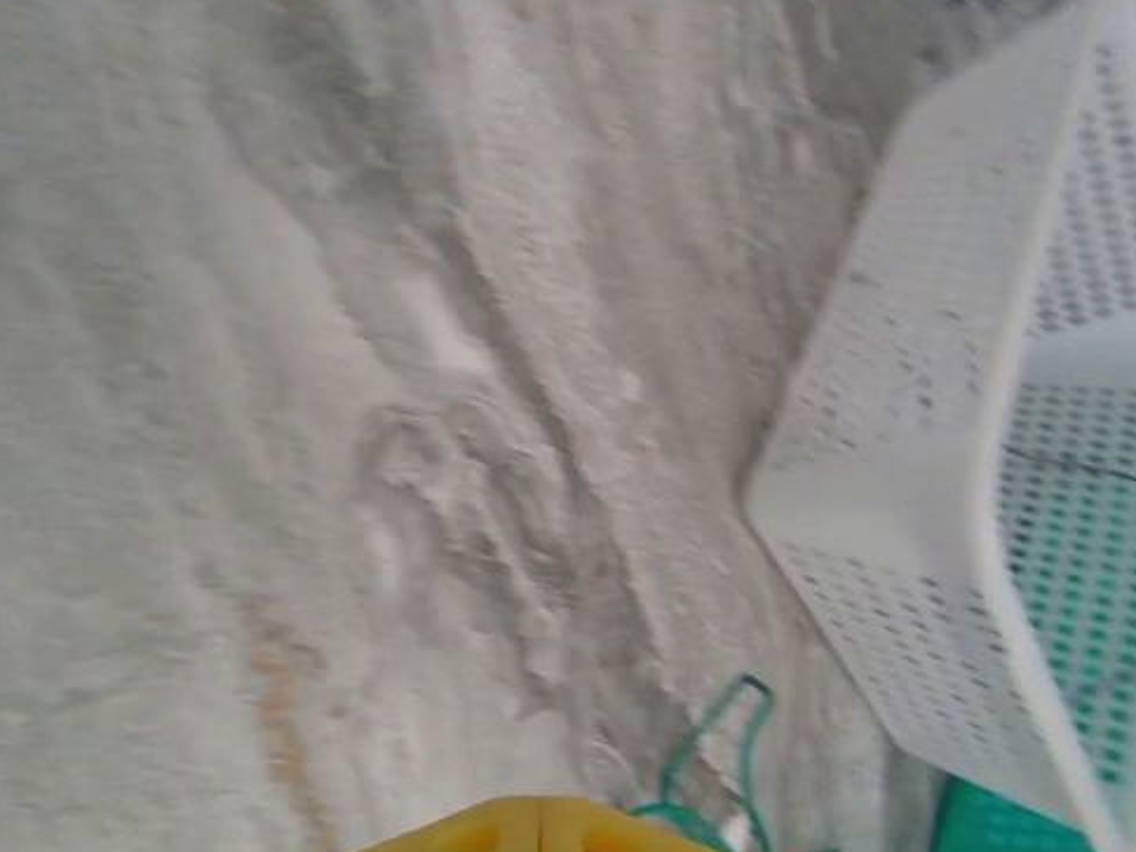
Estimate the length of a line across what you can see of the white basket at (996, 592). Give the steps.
Real size ~ 33.1 cm
Edge pixels: (944, 769), (1021, 36)
Size in pixels = sqrt((1021 - 944)**2 + (769 - 36)**2) = 737 px
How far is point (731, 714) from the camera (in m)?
0.352
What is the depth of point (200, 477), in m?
0.201
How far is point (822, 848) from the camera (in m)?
0.403
